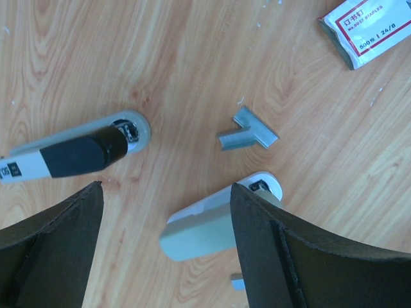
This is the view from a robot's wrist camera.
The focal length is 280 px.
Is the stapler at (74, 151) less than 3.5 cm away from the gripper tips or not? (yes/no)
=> no
